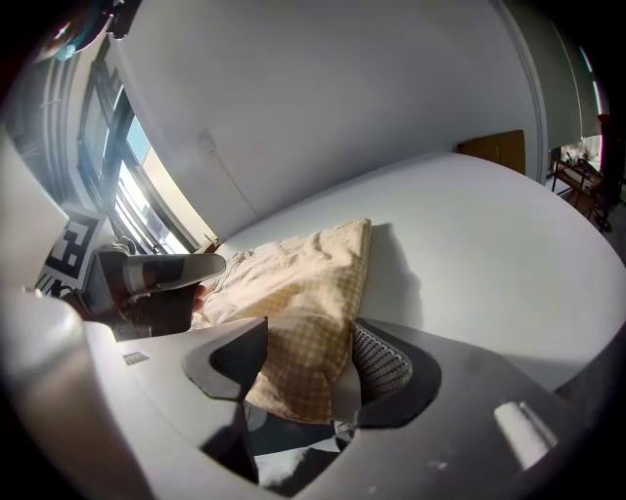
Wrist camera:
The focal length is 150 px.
depth to point 319,162 = 57.8 cm.
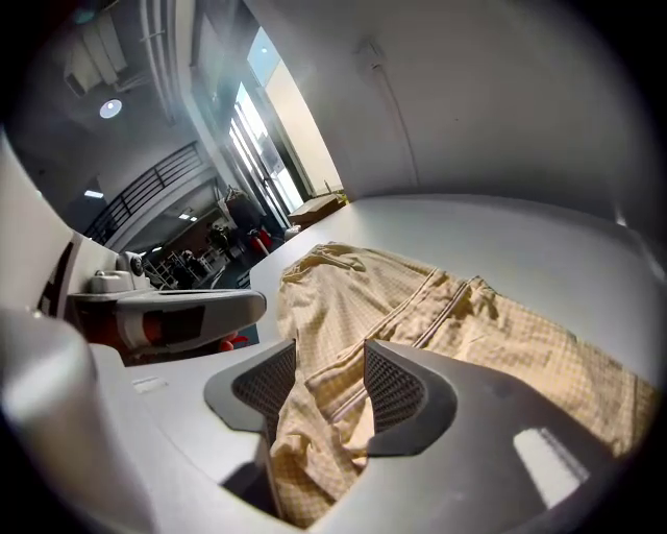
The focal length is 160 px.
depth to point 410,250 = 26.5 cm.
